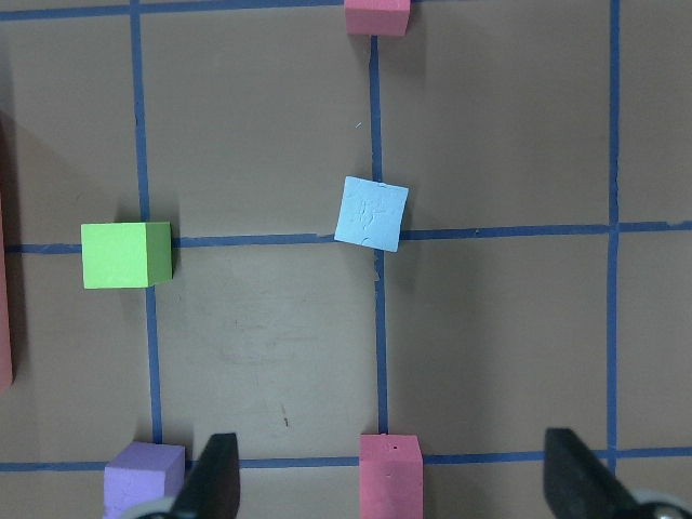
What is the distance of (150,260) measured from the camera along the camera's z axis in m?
0.476

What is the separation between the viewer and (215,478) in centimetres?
12.3

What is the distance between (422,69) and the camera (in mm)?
507

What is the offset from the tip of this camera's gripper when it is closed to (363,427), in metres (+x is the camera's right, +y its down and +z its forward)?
(0.002, 0.122, 0.372)

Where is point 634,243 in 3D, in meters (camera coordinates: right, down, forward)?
(0.292, -0.015, 0.515)

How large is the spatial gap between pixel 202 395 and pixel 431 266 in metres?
0.279

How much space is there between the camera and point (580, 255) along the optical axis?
0.516 metres

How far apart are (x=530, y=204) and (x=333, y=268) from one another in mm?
213

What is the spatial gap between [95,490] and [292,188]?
39.2 centimetres

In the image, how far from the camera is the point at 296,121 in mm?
513

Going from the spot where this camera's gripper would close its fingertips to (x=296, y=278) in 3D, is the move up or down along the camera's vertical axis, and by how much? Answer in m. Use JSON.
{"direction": "up", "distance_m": 0.038}

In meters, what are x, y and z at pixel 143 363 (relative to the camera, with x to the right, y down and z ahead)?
(-0.221, 0.112, 0.533)

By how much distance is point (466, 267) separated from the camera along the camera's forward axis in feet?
1.705

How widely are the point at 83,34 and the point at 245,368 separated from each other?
0.383 meters

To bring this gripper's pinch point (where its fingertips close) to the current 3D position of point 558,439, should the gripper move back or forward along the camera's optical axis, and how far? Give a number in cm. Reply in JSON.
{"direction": "back", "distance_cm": 2.4}

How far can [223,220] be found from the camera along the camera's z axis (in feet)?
1.709

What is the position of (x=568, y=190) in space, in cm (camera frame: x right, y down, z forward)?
(22.3, -6.9, 51.2)

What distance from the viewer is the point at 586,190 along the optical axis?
51.2cm

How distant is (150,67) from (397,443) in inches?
18.17

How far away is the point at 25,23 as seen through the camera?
511 mm

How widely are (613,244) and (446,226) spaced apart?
0.173 m

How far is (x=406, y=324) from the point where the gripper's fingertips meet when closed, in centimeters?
36.7
